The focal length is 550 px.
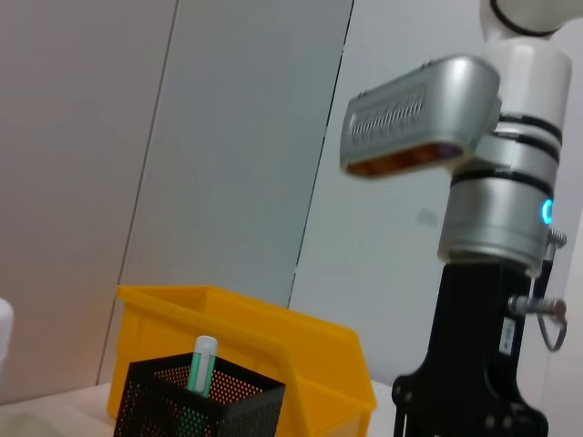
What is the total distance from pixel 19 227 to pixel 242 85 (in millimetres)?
349

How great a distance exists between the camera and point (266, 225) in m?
0.838

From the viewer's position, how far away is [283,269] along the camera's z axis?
0.915m

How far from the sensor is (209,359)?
367mm

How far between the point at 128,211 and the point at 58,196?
0.293ft

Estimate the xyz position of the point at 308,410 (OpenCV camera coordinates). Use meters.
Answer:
(0.022, 0.180, 0.531)

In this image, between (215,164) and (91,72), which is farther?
(215,164)

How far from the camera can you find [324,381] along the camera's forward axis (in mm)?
540

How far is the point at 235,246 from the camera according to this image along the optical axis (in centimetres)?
77.3

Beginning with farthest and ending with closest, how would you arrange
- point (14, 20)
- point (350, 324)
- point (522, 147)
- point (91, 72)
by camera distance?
point (350, 324), point (91, 72), point (14, 20), point (522, 147)

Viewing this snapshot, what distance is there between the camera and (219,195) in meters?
0.718

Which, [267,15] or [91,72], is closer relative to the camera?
[91,72]

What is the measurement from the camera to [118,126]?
21.60 inches

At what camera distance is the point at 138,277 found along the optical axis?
0.611m

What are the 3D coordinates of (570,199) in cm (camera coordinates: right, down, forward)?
(41.1, -3.1, 80.8)

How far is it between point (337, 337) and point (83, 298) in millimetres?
252

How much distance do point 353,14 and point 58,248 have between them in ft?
2.223

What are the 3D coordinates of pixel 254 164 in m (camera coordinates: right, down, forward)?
(-0.043, -0.080, 0.778)

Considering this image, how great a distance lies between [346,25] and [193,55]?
418 mm

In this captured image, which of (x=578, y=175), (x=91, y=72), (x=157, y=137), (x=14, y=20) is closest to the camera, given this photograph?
(x=14, y=20)

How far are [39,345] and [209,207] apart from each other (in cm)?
26.3

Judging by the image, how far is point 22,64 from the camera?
1.480 ft

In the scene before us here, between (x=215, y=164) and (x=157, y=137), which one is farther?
(x=215, y=164)
